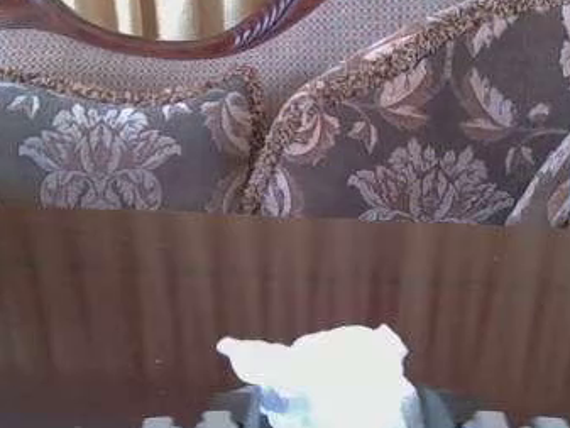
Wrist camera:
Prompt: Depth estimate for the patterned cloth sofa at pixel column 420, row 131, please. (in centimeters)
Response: 125.1 cm.

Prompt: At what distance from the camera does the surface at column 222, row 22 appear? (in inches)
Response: 81.4 in.

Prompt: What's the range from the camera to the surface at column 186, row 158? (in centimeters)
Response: 134.3 cm.

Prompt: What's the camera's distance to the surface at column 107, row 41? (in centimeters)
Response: 155.7 cm.

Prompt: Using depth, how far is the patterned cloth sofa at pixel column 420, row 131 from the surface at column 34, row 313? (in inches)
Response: 41.2 in.

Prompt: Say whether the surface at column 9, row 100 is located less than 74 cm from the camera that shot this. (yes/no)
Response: No.

